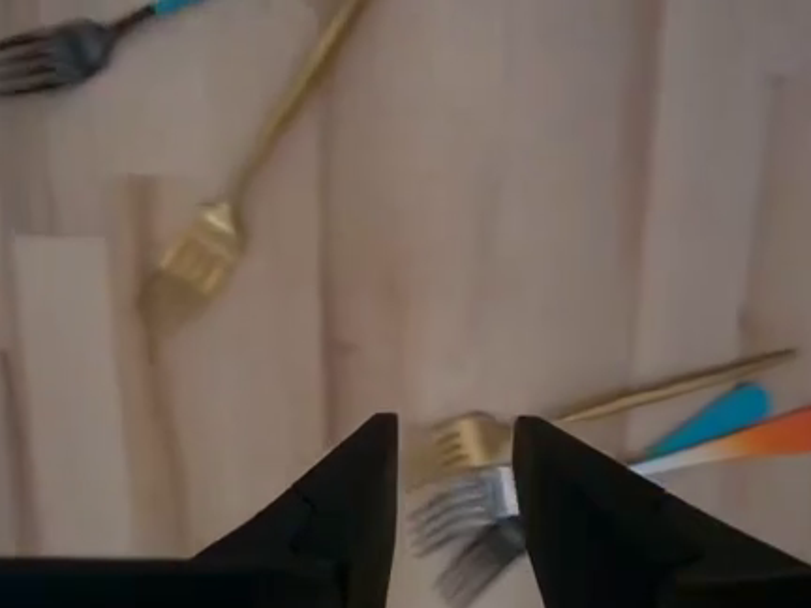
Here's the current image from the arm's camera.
Q1. How far to the left or right of where the gripper is pointing is the gold fork at (470, 440)? (Unit: centimeters)
A1. Right 1.6 centimetres

Q2. Identify whether the blue-handled utensil at (44, 59) is left or right of the gripper in the image.
A: left
B: right
A2. A

Q3. What forward distance along the approach axis separates the fingertips from the gold fork at (470, 440)?
A: 14.4 centimetres
B: 20.2 centimetres
A3. A

Q4. Advance the TCP 33 centimetres along its approach direction: would it remain short of the blue-handled utensil at (44, 59)?
A: Yes
B: No
A4. B

